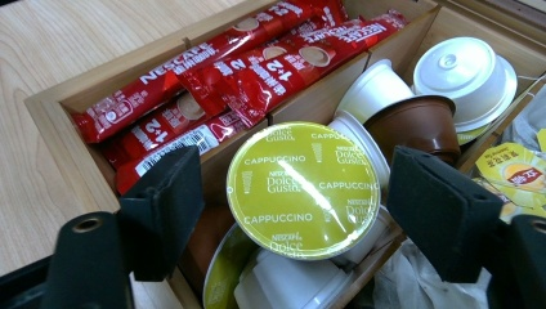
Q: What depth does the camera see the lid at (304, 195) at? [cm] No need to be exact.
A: 9 cm.
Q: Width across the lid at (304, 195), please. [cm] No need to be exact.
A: 5 cm.
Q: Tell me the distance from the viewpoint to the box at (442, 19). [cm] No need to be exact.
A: 17 cm.
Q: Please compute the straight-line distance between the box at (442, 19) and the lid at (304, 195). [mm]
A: 157 mm.
